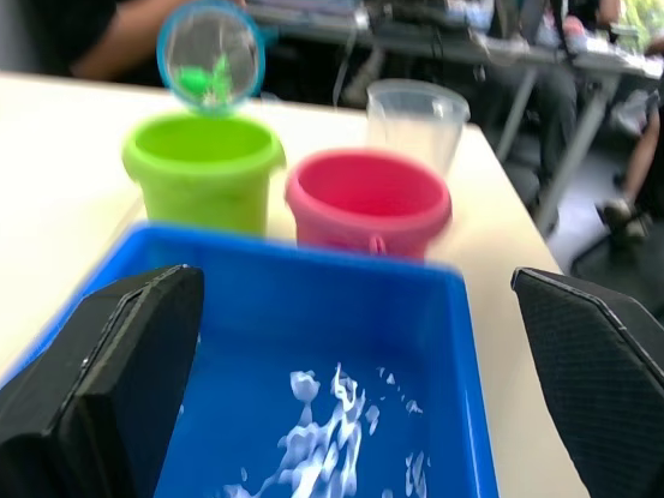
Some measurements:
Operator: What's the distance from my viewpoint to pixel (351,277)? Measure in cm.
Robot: 25.4 cm.
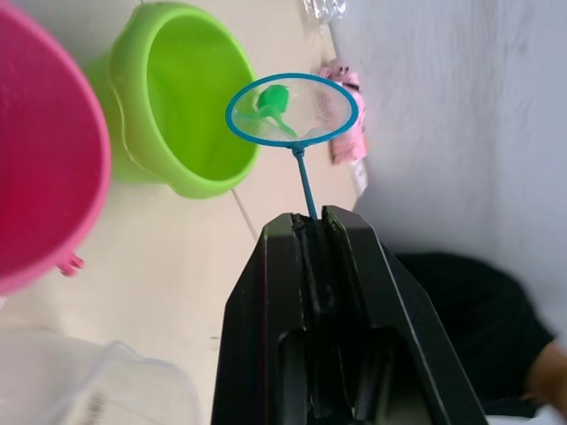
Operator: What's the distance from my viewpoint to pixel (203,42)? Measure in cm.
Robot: 23.6 cm.
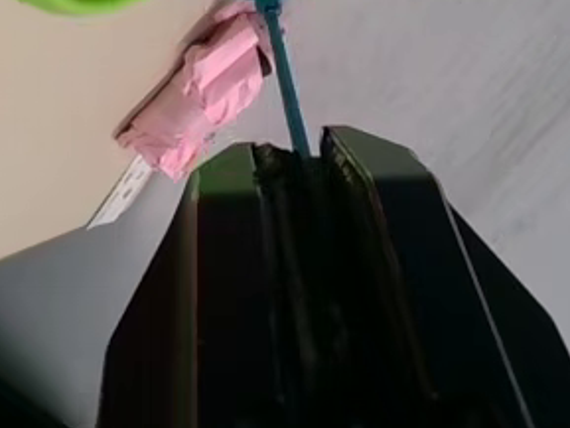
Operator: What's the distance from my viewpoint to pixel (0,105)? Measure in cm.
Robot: 39.2 cm.
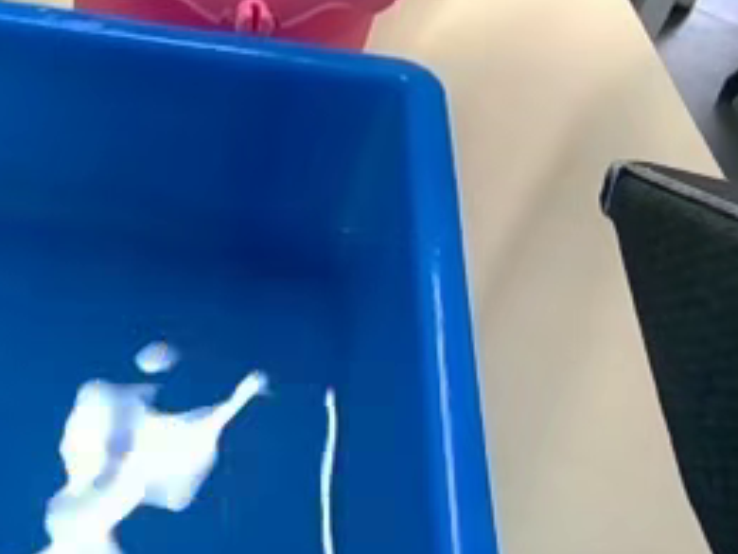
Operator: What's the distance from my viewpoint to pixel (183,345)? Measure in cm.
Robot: 27.5 cm.
